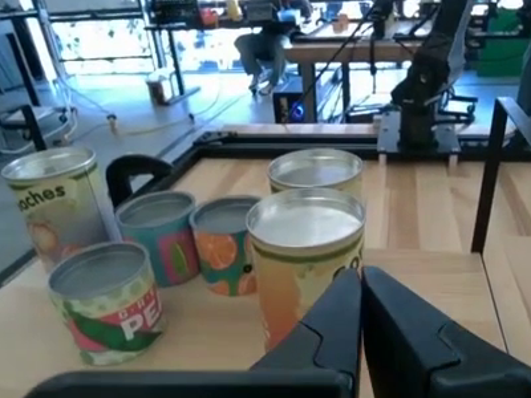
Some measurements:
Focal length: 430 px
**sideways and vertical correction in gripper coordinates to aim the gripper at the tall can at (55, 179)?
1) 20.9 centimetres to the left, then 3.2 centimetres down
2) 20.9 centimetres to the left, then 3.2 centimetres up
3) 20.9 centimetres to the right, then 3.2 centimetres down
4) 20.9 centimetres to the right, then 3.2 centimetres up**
1

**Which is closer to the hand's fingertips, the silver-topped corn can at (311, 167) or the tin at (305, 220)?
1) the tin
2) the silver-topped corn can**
1

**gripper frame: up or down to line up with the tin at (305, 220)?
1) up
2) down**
2

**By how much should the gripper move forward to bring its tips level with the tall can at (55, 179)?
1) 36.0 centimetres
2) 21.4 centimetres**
2

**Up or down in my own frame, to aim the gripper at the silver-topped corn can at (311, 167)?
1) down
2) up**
1

